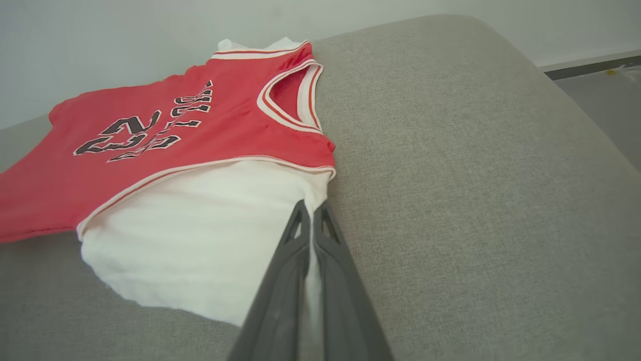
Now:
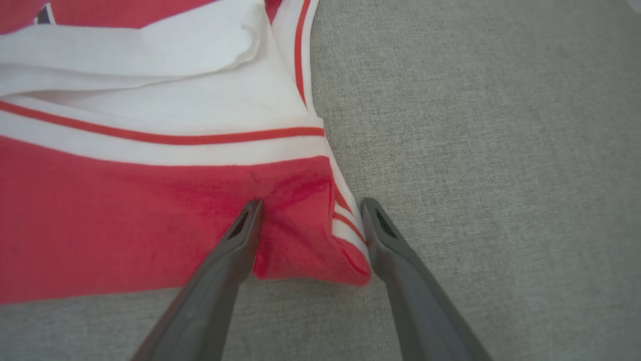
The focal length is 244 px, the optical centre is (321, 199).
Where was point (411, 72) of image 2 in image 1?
[371, 140]
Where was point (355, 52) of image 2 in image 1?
[341, 133]
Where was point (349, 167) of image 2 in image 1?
[339, 188]
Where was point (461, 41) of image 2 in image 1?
[399, 121]
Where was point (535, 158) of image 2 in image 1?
[441, 175]
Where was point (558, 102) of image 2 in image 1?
[457, 145]
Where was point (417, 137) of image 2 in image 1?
[374, 171]
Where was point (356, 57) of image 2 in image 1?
[342, 136]
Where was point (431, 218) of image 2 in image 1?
[381, 209]
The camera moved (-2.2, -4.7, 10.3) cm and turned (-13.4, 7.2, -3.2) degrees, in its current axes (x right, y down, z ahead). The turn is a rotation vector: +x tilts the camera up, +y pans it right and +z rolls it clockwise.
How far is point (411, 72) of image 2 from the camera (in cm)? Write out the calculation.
In image 1: (371, 140)
Lens distortion: small
Corrected for the turn = (371, 140) rotated by (13.4, -7.2, 3.2) degrees = (348, 79)
Parallax in x = 348 − 411 = -63 px
Pixels from centre = 348 − 321 = 27 px
Depth = (focal length × move right − pixels from centre × move ahead) ÷ parallax = (244 × (-2.2) − 27 × 10.3) ÷ (-63) = (-536.8 − 278.1) ÷ (-63) = -814.9 ÷ (-63) = 12.9 cm
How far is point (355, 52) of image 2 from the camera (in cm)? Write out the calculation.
In image 1: (341, 133)
Lens distortion: small
Corrected for the turn = (341, 133) rotated by (13.4, -7.2, 3.2) degrees = (316, 67)
Parallax in x = 316 − 355 = -39 px
Pixels from centre = 316 − 321 = -5 px
Depth = (focal length × move right − pixels from centre × move ahead) ÷ parallax = (244 × (-2.2) − (-5) × 10.3) ÷ (-39) = (-536.8 − (-51.5)) ÷ (-39) = -485.3 ÷ (-39) = 12.4 cm
